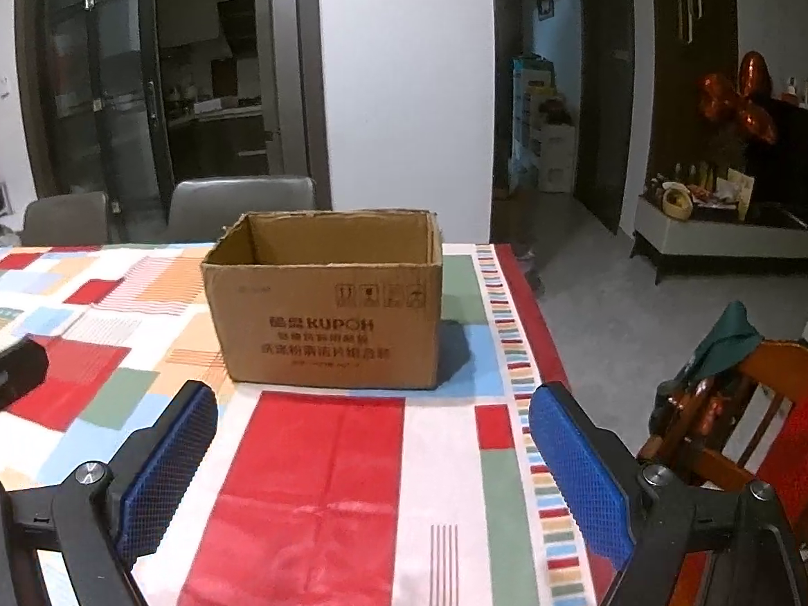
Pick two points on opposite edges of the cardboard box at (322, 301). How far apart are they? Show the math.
True size ≈ 20.4 cm
Edges: (322, 211), (322, 386)
Size in pixels = 386 - 211 = 175 px
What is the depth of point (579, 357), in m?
1.53
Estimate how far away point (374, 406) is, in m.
0.42
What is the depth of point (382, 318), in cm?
39.5
